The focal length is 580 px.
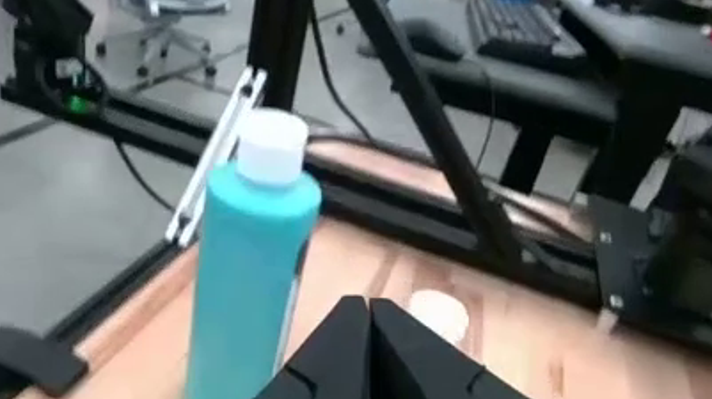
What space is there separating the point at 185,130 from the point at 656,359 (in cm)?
44.6

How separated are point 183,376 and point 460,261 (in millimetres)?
256

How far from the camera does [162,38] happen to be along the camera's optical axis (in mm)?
3281

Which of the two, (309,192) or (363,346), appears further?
(309,192)

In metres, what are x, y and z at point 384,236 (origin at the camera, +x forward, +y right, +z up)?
(0.502, 0.024, -0.033)

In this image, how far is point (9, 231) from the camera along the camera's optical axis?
1660 mm

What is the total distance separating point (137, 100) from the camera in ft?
1.898

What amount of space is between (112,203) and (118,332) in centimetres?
173.1

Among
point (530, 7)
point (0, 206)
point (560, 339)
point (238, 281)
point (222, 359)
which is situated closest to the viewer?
point (238, 281)

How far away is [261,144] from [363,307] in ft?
0.469

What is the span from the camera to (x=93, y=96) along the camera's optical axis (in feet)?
1.850

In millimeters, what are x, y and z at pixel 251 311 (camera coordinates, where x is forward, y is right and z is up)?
(255, -47, -50)

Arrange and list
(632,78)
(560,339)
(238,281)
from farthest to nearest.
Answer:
(632,78)
(560,339)
(238,281)

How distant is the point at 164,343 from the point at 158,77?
3.000m

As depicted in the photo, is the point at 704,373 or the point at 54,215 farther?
the point at 54,215

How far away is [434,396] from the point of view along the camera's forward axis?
0.067 meters

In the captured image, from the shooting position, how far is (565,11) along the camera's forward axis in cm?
104.0

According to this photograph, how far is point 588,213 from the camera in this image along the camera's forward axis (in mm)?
579

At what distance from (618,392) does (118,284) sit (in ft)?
1.116

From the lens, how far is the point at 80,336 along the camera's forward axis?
324 millimetres

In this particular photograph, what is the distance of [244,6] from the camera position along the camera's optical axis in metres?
4.138

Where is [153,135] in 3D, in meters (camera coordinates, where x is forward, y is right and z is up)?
(0.538, -0.192, 0.060)

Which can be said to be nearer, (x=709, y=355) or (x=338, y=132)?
(x=709, y=355)
